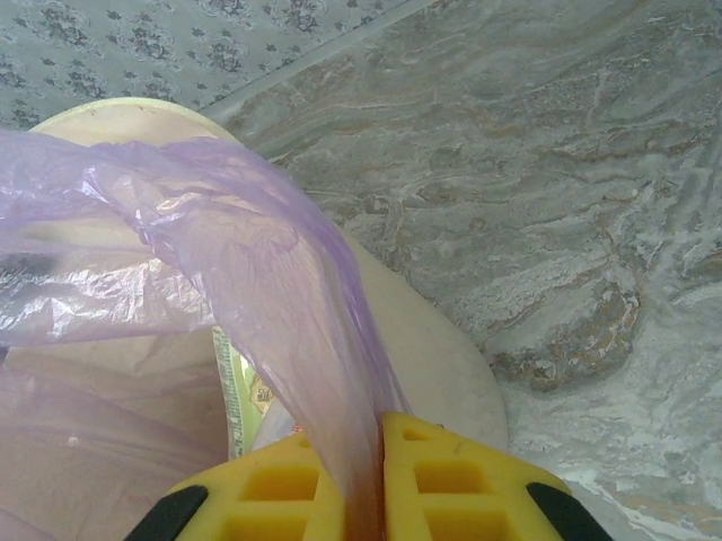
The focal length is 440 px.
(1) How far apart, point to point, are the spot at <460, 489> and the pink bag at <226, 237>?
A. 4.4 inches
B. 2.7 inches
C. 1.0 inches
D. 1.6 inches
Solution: B
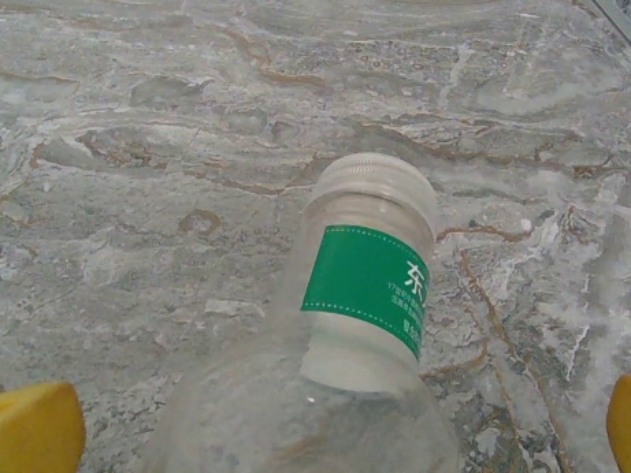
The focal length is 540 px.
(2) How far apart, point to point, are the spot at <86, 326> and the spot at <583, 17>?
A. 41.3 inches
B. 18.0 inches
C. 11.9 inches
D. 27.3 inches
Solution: C
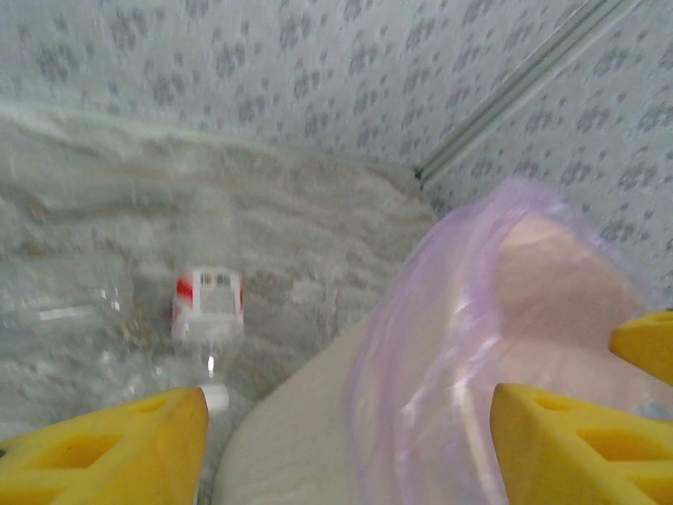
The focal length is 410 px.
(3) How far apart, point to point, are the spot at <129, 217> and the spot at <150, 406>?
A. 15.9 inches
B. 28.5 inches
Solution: A
